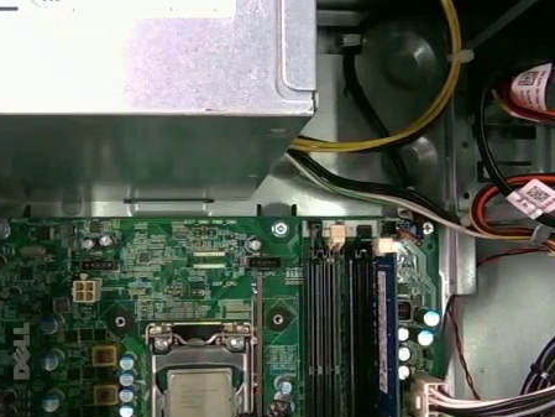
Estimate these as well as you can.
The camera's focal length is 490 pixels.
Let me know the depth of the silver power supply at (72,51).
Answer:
around 93 mm
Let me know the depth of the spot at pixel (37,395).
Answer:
around 215 mm
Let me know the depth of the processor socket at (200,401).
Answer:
around 220 mm
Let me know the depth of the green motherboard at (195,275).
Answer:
around 231 mm
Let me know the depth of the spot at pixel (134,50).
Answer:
around 95 mm
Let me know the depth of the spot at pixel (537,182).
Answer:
around 176 mm
